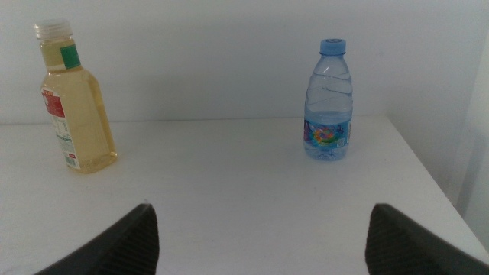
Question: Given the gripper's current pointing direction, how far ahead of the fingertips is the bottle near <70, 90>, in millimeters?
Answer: 335 mm

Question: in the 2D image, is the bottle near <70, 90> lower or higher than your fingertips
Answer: higher

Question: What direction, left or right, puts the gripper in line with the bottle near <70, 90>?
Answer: left

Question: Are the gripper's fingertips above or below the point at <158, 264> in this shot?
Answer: above

